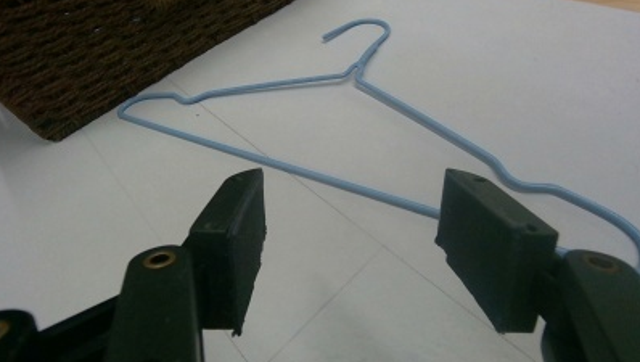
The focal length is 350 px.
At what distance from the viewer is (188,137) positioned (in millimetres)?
283

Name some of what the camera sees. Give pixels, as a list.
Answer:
- blue hanger (303,169)

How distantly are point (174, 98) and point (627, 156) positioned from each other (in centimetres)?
34.4

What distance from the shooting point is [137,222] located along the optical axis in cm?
24.1

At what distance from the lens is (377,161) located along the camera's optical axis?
0.236 m

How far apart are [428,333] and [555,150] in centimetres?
14.1

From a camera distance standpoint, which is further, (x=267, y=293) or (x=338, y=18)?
(x=338, y=18)

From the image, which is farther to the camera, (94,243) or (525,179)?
(94,243)

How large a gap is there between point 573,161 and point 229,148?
23.0 centimetres

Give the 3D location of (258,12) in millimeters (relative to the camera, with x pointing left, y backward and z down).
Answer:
(68, -383, -187)

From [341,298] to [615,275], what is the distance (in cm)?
13.6

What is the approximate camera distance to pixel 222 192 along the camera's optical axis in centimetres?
8.9

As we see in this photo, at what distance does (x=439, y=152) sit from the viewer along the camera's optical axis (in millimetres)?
231

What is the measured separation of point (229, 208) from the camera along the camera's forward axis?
0.081 m

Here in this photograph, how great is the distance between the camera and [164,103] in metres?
0.323

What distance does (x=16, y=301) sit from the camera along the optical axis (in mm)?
219

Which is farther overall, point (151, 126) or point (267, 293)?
point (151, 126)

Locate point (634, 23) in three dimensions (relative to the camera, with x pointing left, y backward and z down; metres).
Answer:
(-0.250, -0.275, -0.126)
